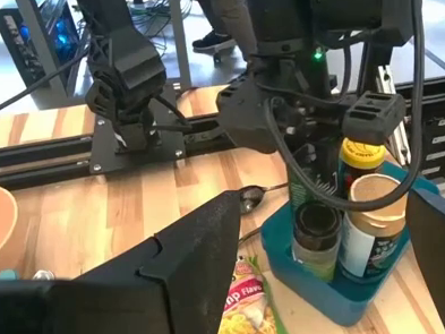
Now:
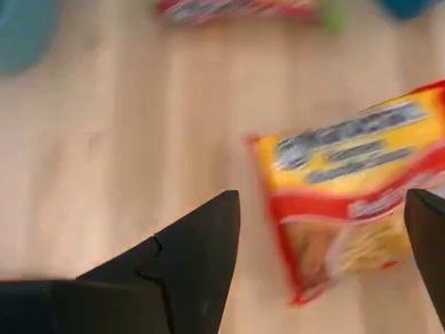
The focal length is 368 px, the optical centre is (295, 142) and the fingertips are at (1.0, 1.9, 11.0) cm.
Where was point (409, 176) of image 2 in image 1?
out of view
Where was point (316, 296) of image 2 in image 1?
out of view
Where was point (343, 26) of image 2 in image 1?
out of view
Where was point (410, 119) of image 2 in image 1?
out of view
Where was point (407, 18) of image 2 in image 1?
[353, 321]
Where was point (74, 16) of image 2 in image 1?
out of view
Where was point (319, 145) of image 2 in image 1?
out of view
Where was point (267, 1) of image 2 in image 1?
out of view
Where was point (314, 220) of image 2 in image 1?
out of view
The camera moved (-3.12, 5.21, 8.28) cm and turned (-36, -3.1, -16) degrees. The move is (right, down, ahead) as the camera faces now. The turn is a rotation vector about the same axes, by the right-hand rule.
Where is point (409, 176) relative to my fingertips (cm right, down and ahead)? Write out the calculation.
In image 1: out of view, so can't triangulate
Depth by eye ~ 23.0 cm
Right of the camera = (x - centre x) * depth / focal length = (409 - 295) * 23.0 / 368 = 7.1 cm
Down from the camera = (y - centre y) * depth / focal length = (176 - 142) * 23.0 / 368 = 2.1 cm
Offset = (right, down, depth) - fingertips = (7.1, 2.1, 23.0) - (1.0, 1.9, 11.0) = (6.1, 0.2, 12.0) cm
Would closing now pinch that exact spot? no
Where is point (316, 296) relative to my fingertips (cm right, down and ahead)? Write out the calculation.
In image 1: out of view, so can't triangulate
Depth by eye ~ 24.6 cm
Right of the camera = (x - centre x) * depth / focal length = (316 - 295) * 24.6 / 368 = 1.4 cm
Down from the camera = (y - centre y) * depth / focal length = (296 - 142) * 24.6 / 368 = 10.3 cm
Offset = (right, down, depth) - fingertips = (1.4, 10.3, 24.6) - (1.0, 1.9, 11.0) = (0.4, 8.4, 13.6) cm
Would closing now pinch that exact spot? no
